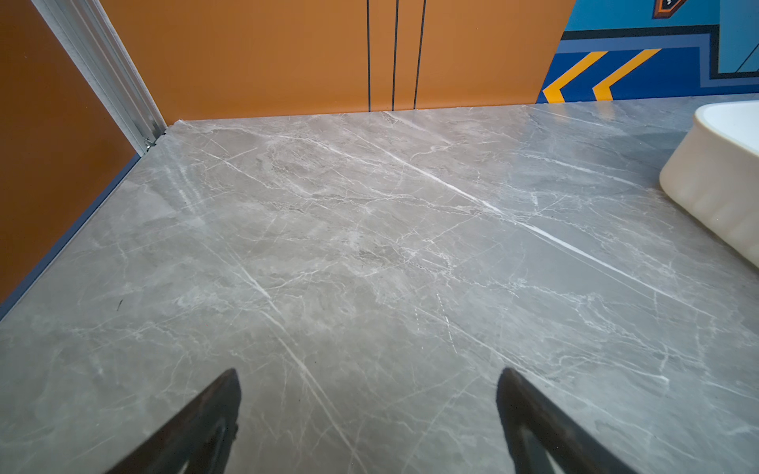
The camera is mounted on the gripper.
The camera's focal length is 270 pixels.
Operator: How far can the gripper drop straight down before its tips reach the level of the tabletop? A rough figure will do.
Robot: The drop is 7 cm.
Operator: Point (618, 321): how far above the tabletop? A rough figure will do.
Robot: Its height is 0 cm.
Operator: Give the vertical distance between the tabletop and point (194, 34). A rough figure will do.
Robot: Its height is 10 cm.
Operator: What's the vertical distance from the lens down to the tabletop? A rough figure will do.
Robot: The camera is at 18 cm.
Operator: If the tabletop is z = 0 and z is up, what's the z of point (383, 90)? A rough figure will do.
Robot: It's 2 cm up.
